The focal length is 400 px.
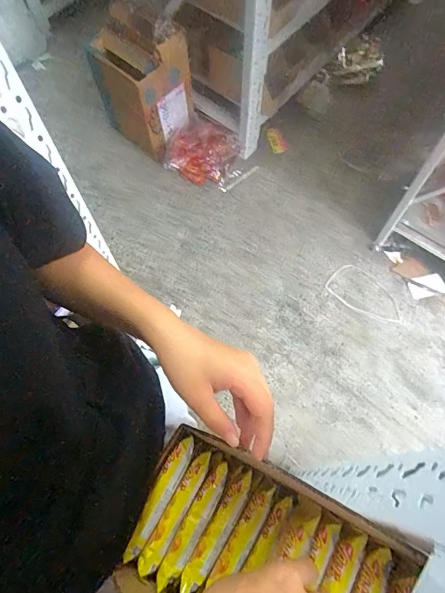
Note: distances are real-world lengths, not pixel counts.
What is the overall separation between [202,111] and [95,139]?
50.5cm

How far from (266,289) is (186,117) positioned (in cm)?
77.5

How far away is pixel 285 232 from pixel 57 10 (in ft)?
4.770

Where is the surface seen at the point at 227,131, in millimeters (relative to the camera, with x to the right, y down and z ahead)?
(20, -639, 1549)

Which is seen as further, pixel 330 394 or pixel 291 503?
pixel 330 394

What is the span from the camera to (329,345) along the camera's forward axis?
135.2cm

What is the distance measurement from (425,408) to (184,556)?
108.8cm

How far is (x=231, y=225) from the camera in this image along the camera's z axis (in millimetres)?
1544

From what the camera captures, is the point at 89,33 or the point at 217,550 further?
the point at 89,33

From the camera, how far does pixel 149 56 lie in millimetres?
1361

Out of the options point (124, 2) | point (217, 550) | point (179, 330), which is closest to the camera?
point (179, 330)

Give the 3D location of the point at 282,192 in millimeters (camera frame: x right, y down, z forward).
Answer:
(245, -423, 1623)

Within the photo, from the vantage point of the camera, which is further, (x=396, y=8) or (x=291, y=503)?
(x=396, y=8)

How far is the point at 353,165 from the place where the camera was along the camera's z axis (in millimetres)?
1623

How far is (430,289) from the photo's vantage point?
4.645ft

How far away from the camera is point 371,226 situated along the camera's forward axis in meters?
1.500

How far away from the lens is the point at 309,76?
65.61 inches

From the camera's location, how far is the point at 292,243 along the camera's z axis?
4.985 feet

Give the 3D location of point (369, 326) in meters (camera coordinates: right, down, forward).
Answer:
(0.503, 0.104, 1.367)

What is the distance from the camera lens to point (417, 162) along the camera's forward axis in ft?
4.468

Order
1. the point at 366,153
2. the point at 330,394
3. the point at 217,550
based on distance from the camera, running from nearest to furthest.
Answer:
the point at 217,550
the point at 330,394
the point at 366,153

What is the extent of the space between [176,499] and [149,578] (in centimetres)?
7.5

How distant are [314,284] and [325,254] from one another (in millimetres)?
140
